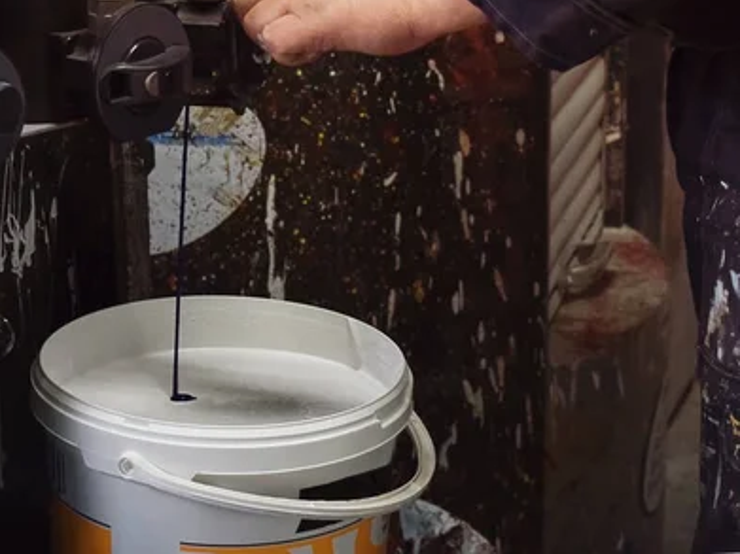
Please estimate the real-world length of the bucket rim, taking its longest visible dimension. 0.27 m
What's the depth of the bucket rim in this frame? 1.46 m
